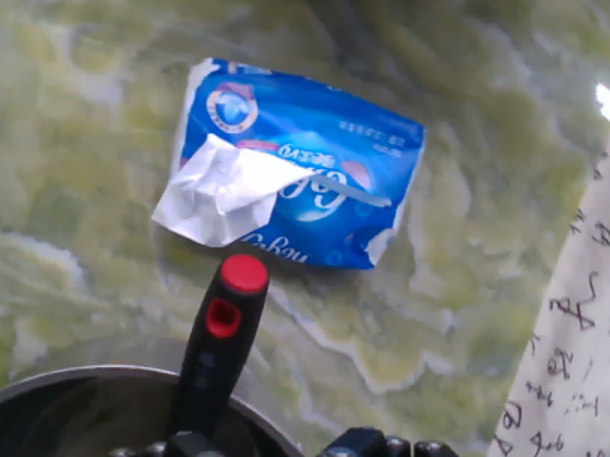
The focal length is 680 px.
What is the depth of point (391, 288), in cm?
46.4
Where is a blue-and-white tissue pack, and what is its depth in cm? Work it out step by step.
Position in the image: (297, 156)
Opposite edges: (175, 140), (403, 200)
Size in pixels = √((403 - 175)² + (200 - 140)²) = 236 px
Real size ≈ 14.1 cm
Distance = focal length × real size / size in pixels = 680 × 14.1 / 236 = 40.6 cm
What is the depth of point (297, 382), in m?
0.47
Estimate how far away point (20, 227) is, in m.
0.44
